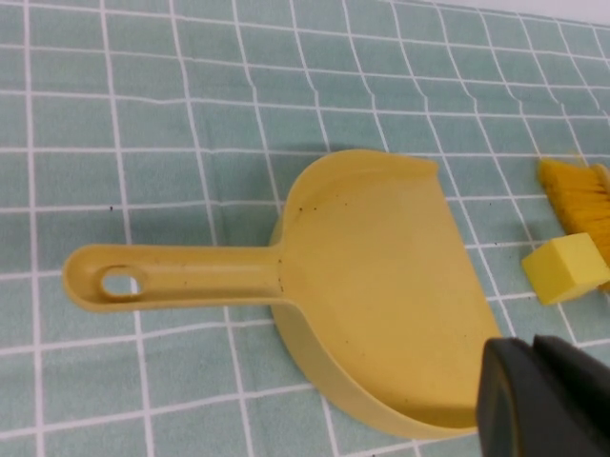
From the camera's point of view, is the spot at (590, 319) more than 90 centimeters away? no
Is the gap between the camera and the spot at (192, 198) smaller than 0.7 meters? yes
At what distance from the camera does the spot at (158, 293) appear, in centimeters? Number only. 29.3
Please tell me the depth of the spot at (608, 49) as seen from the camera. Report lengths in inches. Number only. 28.1
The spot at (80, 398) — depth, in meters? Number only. 0.313
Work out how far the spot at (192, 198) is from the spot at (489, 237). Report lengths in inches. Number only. 9.7
